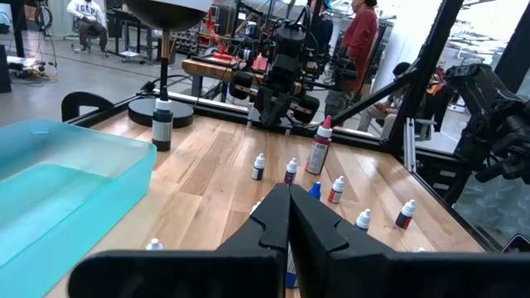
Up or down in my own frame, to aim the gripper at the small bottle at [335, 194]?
Down

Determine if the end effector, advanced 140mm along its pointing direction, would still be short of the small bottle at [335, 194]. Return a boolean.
True

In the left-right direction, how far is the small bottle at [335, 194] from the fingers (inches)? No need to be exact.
4in right

